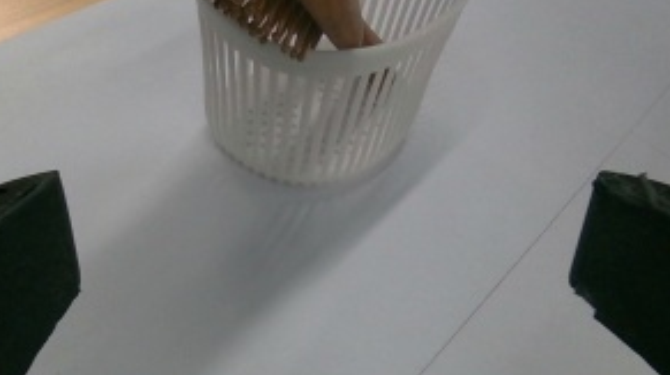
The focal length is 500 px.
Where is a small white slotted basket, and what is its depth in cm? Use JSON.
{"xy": [311, 118], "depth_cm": 22.2}
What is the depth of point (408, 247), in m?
0.25
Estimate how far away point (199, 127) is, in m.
0.28
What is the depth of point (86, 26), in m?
0.31
